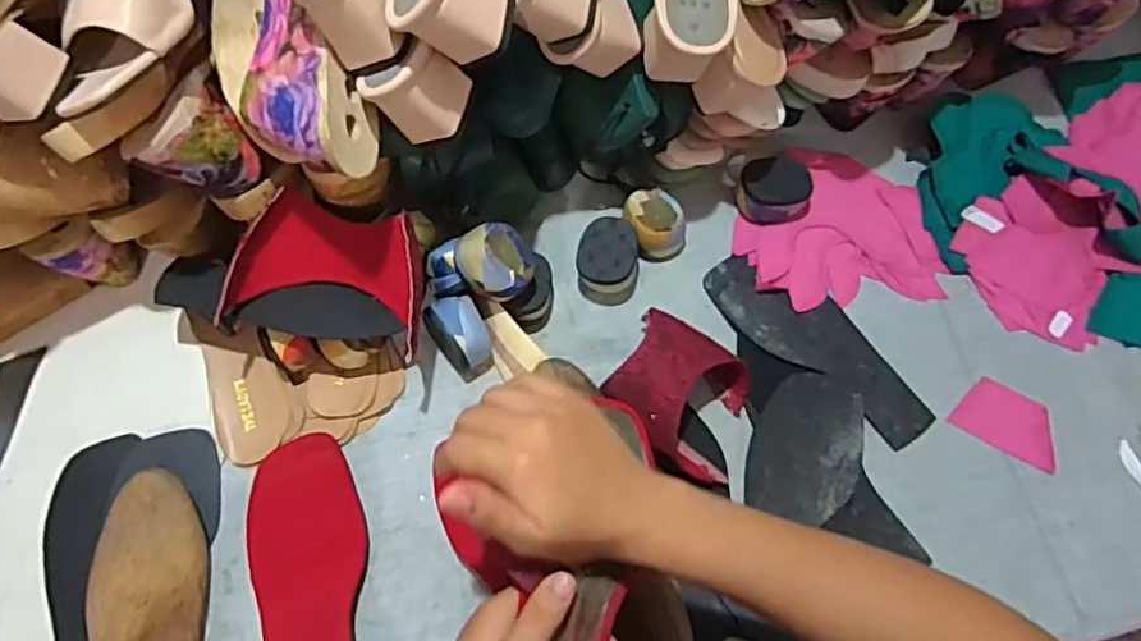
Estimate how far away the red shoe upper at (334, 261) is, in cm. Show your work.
Edges: (234, 254), (424, 288)
Actual span ≈ 14.9 cm
Span in the image = √((424 - 234)² + (288 - 254)²) = 193 px
Focal length ≈ 720 px
Distance = focal length × actual span / span in the image = 720 × 14.9 / 193 = 55.6 cm
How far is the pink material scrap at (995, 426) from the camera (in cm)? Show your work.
Edges: (952, 410), (1056, 466)
Actual span ≈ 9.5 cm
Span in the image = √((1056 - 952)² + (466 - 410)²) = 118 px
Distance = focal length × actual span / span in the image = 720 × 9.5 / 118 = 58.0 cm
